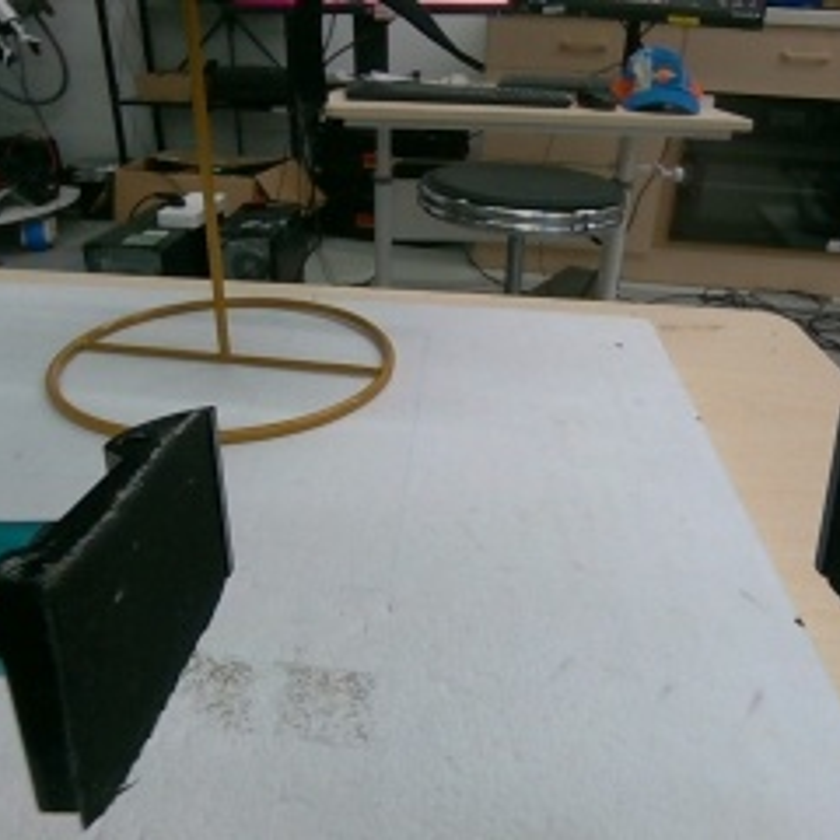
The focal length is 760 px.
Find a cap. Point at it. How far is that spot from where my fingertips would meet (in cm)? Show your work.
Where the fingertips would meet: at (505, 463), depth ≈ 11.2 cm
Cap: at (652, 89), depth ≈ 147.0 cm
Forward = object depth − fingertip depth = 147.0 − 11.2 = 135.8 cm
Right of the fingertips ≈ 39.4 cm
Down from the fingertips ≈ -64.6 cm
Distance = √(forward² + right² + down²) = √(135.8² + 39.4² + (-64.6)²) = 155.5 cm
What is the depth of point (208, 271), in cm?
171.6
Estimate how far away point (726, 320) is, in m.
0.512
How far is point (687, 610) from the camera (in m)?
0.225
